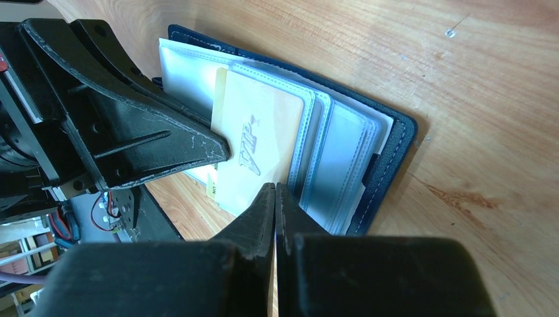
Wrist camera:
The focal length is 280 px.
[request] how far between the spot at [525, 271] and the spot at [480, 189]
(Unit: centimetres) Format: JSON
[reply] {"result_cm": 3.1}
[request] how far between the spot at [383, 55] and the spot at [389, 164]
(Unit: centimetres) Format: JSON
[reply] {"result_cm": 4.4}
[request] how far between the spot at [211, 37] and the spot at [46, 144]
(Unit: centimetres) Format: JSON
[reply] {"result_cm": 11.6}
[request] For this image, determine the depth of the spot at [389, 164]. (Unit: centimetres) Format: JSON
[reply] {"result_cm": 11.6}
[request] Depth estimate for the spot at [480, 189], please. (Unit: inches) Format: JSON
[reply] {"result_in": 3.9}
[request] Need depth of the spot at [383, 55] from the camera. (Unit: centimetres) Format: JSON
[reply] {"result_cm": 11.2}
